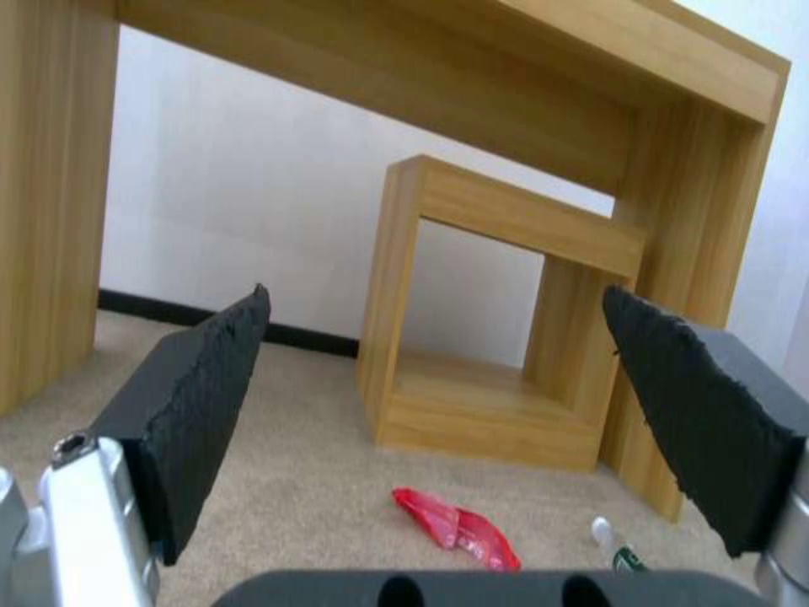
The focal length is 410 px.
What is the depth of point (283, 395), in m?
0.994
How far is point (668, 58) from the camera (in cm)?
76.9
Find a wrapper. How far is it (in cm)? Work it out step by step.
Pixel: (460, 528)
Edges: (394, 501), (518, 556)
Apparent size = √((518 - 394)² + (556 - 501)²) = 136 px
Physical size ≈ 21.5 cm
Distance from the camera = focal length × physical size / apparent size = 410 × 21.5 / 136 = 64.8 cm
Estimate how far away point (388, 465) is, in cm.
84.4
